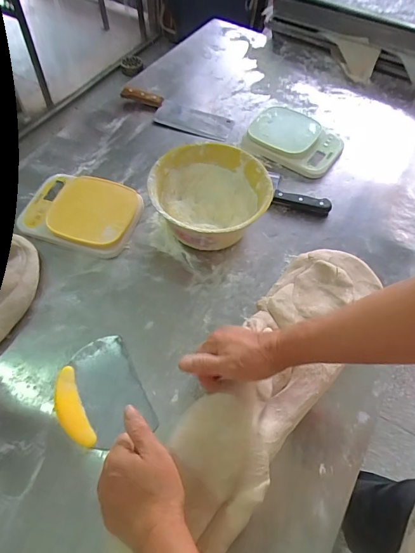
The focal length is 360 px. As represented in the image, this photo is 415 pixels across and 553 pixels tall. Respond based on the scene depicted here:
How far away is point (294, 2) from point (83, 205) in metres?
0.922

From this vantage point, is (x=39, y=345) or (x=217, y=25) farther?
(x=217, y=25)

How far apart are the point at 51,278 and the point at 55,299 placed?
4.0cm

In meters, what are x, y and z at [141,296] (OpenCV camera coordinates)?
(-0.106, 0.032, 0.589)

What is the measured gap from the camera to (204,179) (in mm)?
677

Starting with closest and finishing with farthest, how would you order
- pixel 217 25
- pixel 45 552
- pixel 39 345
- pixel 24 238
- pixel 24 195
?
pixel 45 552
pixel 39 345
pixel 24 238
pixel 24 195
pixel 217 25

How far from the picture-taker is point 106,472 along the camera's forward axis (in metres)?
0.365

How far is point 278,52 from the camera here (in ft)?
3.427

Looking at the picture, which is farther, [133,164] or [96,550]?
[133,164]

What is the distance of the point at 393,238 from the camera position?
681 mm

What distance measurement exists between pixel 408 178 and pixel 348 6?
0.590 metres

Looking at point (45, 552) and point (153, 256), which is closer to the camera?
point (45, 552)

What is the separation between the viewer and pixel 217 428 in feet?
1.426

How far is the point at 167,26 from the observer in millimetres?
2399

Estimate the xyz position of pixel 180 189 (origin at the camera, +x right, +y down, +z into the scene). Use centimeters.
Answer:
(-4.9, -15.9, 66.6)

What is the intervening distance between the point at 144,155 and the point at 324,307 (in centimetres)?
49.0

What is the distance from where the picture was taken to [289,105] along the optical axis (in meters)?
0.877

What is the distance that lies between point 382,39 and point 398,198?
55.0 centimetres

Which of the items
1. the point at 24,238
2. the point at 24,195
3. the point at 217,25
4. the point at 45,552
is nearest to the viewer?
the point at 45,552

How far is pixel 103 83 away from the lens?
2160 mm

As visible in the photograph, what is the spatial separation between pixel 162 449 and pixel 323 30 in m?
1.160

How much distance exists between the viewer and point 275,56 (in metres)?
1.024

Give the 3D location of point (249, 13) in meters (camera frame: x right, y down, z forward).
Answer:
(0.255, -1.591, 2.202)
